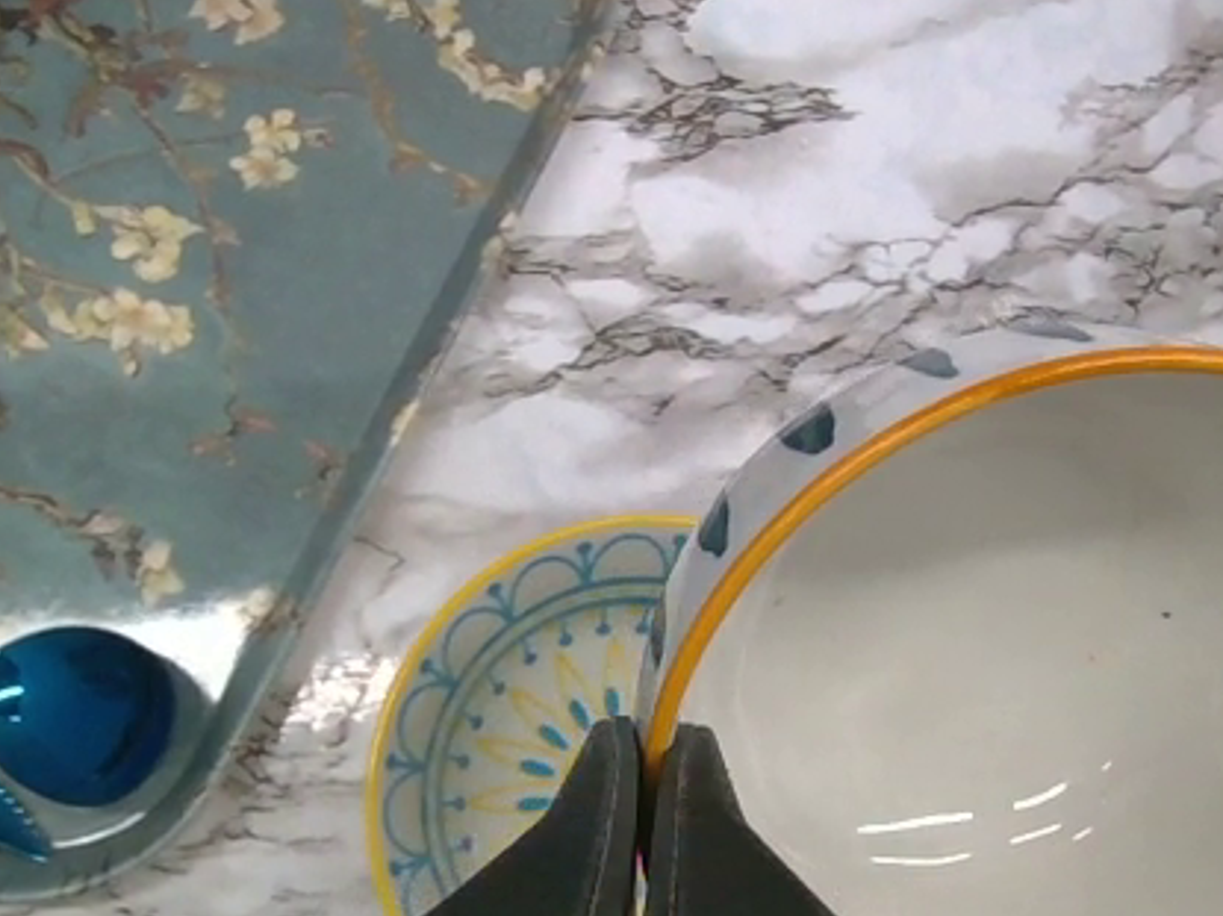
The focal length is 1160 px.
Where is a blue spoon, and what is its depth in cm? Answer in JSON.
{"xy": [69, 702], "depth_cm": 25.1}
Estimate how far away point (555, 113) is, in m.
0.32
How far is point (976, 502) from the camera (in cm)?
16.2
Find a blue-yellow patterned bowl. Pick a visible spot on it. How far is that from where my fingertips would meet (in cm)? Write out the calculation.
Where the fingertips would meet: at (659, 757), depth ≈ 14.9 cm
Blue-yellow patterned bowl: at (528, 658), depth ≈ 28.1 cm
Forward = object depth - fingertip depth = 28.1 - 14.9 = 13.2 cm
Right of the fingertips ≈ -3.7 cm
Down from the fingertips ≈ -0.7 cm
Distance = sqrt(forward^2 + right^2 + down^2) = sqrt(13.2^2 + (-3.7)^2 + (-0.7)^2) = 13.7 cm
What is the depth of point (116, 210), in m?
0.29
